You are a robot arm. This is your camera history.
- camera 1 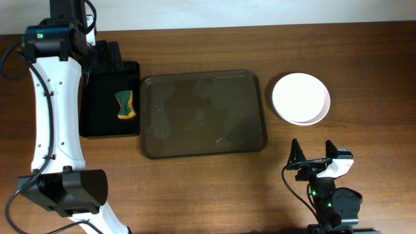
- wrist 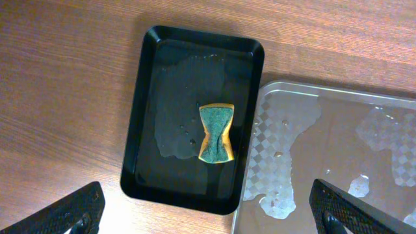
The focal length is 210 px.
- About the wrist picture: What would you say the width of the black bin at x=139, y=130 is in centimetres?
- Looks like 19.2 centimeters.
